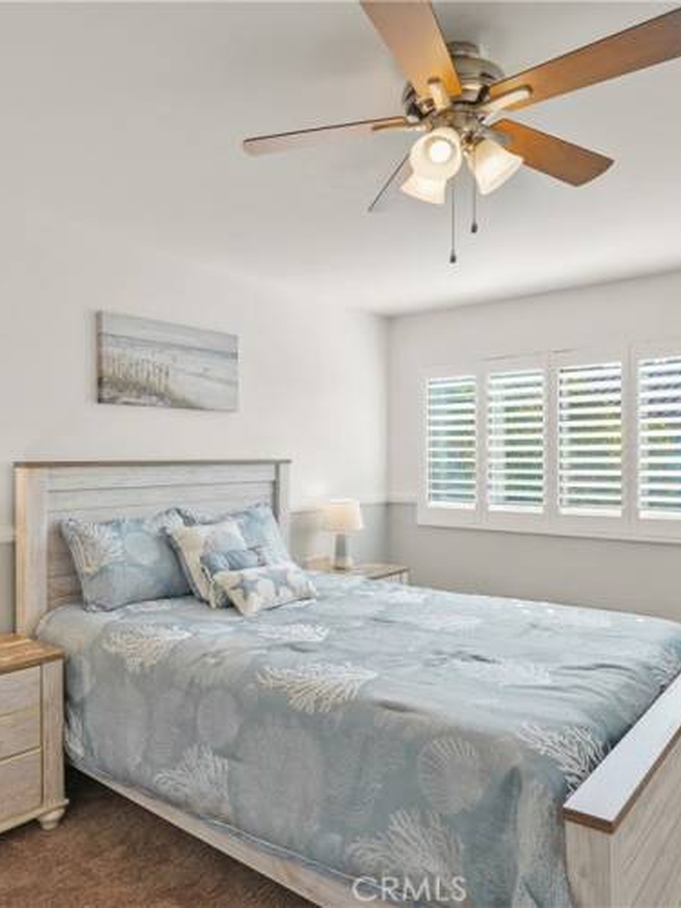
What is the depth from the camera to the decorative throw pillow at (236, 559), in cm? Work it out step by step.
Edges: (202, 566), (268, 554)
True size across the view ≈ 30.0 cm
Size in the image = √((268 − 202)² + (566 − 554)²) = 67 px
Focal length ≈ 710 px
Depth = focal length × true size / size in the image = 710 × 30.0 / 67 = 317.9 cm
